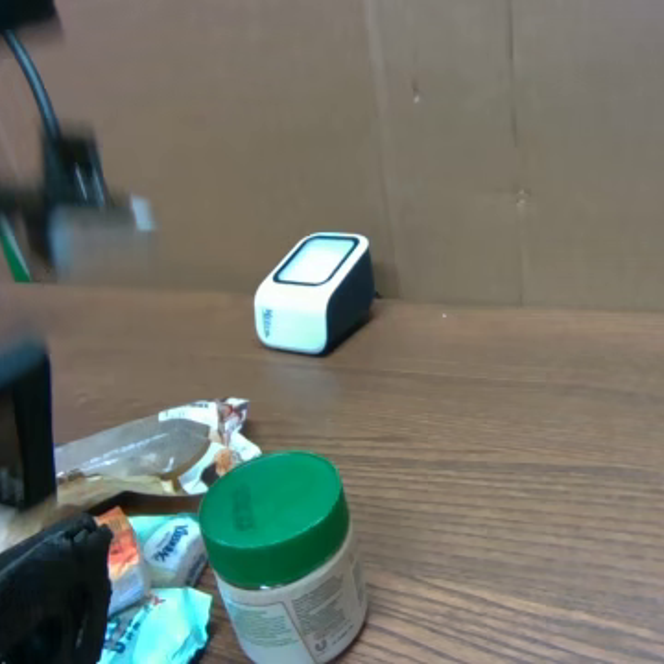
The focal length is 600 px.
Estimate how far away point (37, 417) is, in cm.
21.3
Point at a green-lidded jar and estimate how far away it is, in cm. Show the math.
Position in the image: (273, 513)
Edge pixels: (219, 577), (353, 544)
Apparent size = √((353 - 219)² + (577 - 544)²) = 138 px
Real size ≈ 5.9 cm
Distance from the camera = focal length × real size / apparent size = 600 × 5.9 / 138 = 25.7 cm
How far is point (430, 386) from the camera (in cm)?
51.6
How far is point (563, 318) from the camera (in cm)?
61.4
